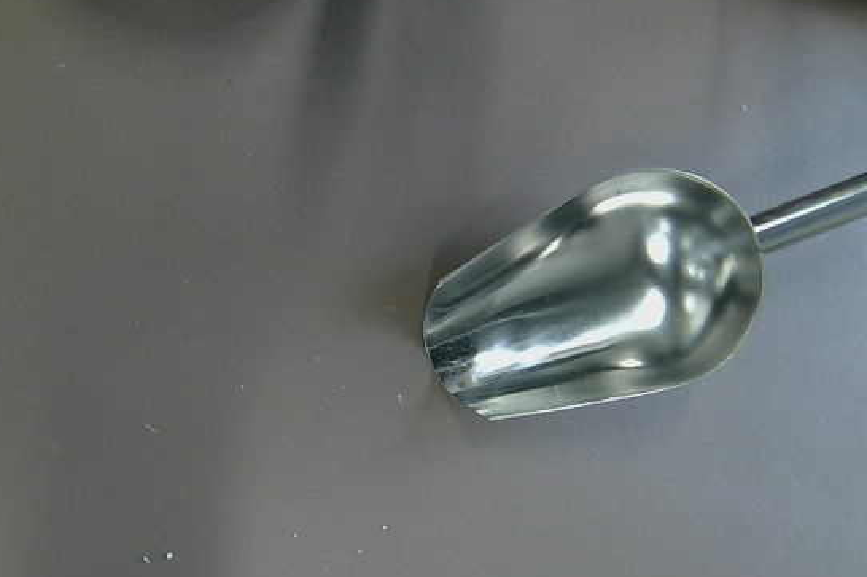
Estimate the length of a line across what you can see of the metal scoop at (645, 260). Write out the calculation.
Real size ≈ 9.7 cm
Edge pixels: (626, 175), (674, 385)
Size in pixels = √((674 - 626)² + (385 - 175)²) = 215 px
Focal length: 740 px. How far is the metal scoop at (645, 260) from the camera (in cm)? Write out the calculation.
Depth = focal length × real size / size in pixels = 740 × 9.7 / 215 = 33.4 cm
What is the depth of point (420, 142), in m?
0.358
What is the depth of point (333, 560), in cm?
35.4
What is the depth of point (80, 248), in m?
0.346
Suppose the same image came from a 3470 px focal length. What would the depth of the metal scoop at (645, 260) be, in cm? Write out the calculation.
Depth = focal length × real size / size in pixels = 3470 × 9.7 / 215 = 156.6 cm
